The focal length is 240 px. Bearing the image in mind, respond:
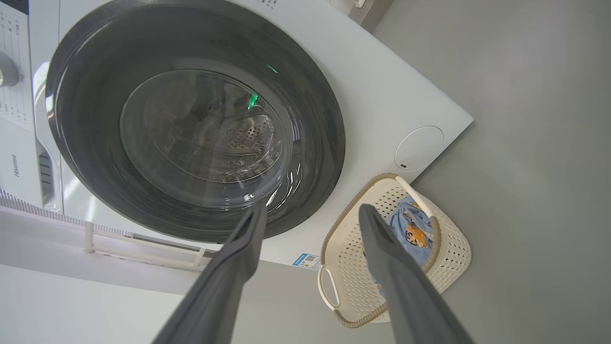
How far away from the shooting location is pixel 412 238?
0.418m

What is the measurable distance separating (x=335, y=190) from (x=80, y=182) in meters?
0.489

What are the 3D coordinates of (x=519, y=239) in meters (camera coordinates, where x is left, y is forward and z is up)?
(-0.333, 0.356, -0.107)

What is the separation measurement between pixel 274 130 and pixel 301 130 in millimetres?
69

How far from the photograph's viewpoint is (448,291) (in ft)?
1.378

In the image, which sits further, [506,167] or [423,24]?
[423,24]

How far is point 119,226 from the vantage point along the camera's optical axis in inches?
20.92

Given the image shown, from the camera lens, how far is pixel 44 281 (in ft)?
4.185

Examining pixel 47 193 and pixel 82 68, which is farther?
pixel 47 193

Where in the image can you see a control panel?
[14,95]

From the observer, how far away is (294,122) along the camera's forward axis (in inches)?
15.91

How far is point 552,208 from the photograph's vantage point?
0.332m

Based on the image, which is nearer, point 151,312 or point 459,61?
point 459,61

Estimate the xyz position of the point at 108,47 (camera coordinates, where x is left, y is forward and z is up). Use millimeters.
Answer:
(250, 294, 157)

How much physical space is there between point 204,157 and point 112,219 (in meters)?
0.257

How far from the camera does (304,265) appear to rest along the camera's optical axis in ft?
2.301

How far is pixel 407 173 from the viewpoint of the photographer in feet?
1.734

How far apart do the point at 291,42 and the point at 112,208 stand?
0.456 m
